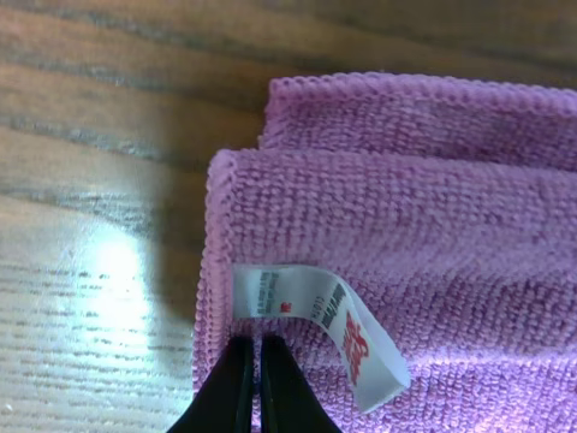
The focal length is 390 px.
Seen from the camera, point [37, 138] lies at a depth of 8 cm.
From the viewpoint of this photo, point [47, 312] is 9 cm away.
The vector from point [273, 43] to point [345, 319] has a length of 5 cm.
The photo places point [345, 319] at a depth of 7 cm.
